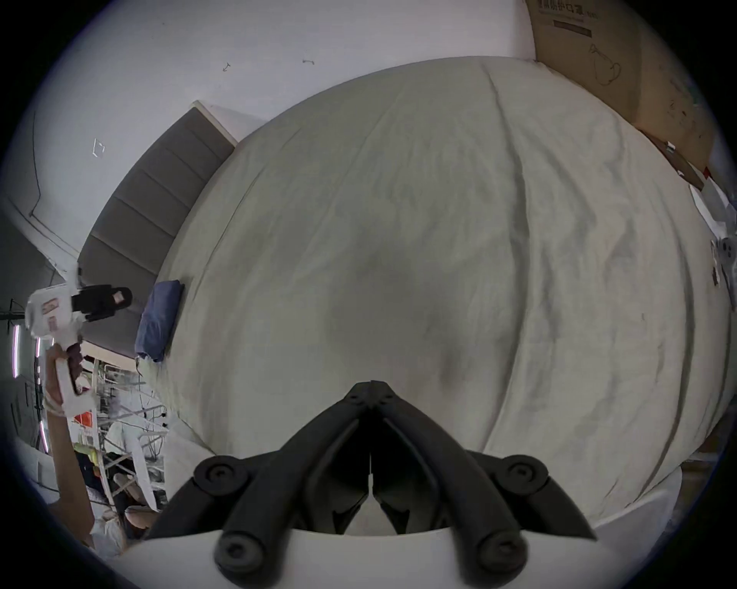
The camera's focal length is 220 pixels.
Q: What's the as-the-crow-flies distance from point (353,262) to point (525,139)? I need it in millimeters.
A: Looks like 278 mm.
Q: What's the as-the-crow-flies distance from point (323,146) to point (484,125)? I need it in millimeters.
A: Looks like 282 mm.
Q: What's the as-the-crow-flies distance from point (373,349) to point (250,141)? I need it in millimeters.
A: Looks like 1013 mm.
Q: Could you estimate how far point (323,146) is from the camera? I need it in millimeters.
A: Roughly 343 mm from the viewpoint.
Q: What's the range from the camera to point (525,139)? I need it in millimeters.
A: I'd say 185 mm.
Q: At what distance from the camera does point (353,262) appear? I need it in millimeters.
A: The depth is 206 mm.
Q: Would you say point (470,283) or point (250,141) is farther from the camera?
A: It's point (250,141).
